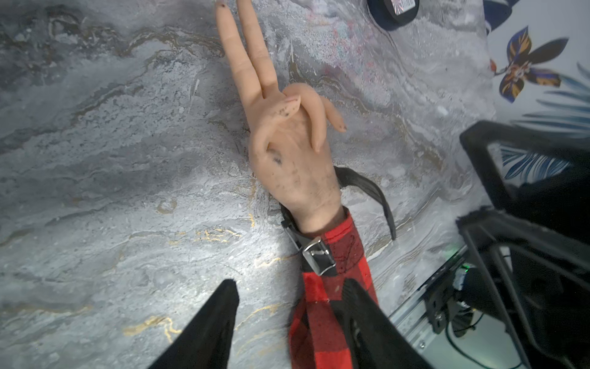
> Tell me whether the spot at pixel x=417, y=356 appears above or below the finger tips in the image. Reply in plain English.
The spot at pixel x=417, y=356 appears below the finger tips in the image.
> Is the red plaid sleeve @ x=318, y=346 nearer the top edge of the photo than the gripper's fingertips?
No.
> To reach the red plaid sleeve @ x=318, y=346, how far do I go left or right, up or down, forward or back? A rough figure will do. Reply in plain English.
0.02 meters right, 0.12 meters down and 0.03 meters forward to get there.
